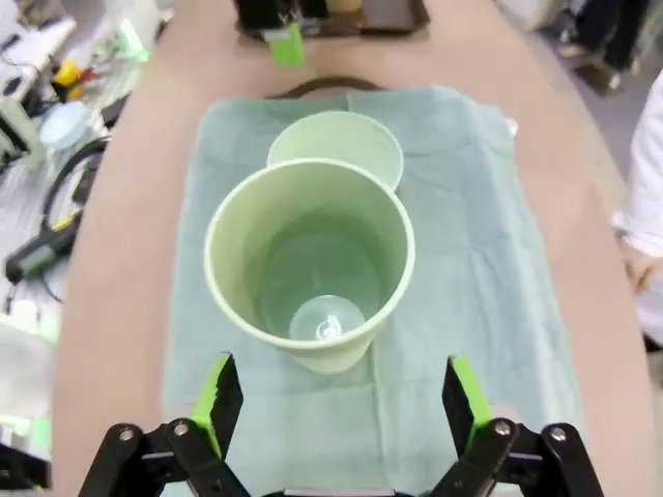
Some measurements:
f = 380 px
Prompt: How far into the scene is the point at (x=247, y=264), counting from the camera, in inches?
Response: Depth: 7.6 inches.

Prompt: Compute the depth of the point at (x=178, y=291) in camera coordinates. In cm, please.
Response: 30.8 centimetres.

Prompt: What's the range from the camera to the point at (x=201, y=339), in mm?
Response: 290 millimetres, roughly.

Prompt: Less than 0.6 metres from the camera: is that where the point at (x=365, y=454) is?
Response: yes

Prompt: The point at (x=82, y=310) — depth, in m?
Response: 0.318 metres.

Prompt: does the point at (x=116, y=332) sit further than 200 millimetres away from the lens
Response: yes

